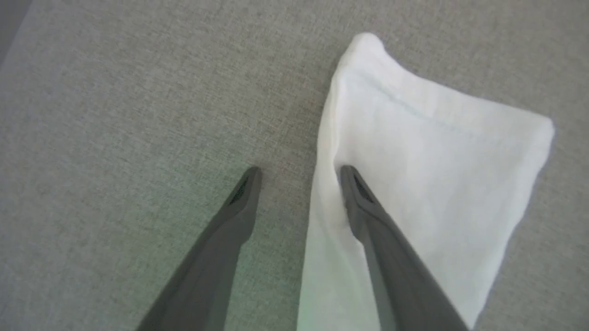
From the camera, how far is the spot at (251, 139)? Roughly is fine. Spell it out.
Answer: ten centimetres
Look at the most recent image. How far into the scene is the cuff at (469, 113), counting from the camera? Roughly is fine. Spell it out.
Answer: ten centimetres
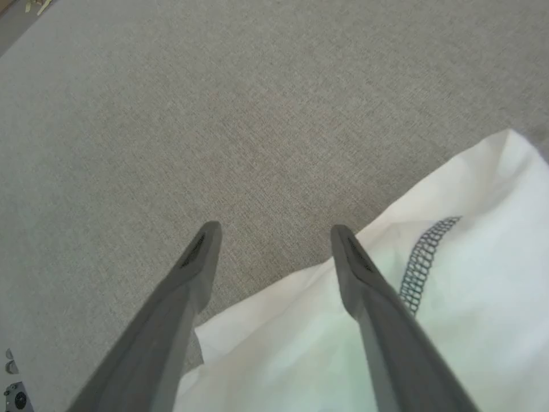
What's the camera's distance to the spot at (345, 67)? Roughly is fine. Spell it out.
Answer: eighteen centimetres
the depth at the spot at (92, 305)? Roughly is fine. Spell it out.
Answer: sixteen centimetres
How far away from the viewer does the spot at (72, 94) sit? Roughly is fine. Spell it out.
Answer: twenty-two centimetres
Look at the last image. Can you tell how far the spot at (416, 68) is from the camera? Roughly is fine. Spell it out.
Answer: seventeen centimetres
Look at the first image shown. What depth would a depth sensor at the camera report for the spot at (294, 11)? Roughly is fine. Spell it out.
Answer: ten centimetres
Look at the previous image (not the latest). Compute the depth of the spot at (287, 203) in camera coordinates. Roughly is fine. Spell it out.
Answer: ten centimetres
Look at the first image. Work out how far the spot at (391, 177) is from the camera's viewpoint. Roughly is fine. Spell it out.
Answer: ten centimetres
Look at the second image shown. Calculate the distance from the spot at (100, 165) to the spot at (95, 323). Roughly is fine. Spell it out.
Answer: eleven centimetres
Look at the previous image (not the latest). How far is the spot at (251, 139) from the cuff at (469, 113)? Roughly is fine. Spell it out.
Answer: ten centimetres
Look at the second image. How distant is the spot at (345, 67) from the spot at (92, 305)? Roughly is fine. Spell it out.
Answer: twenty-two centimetres
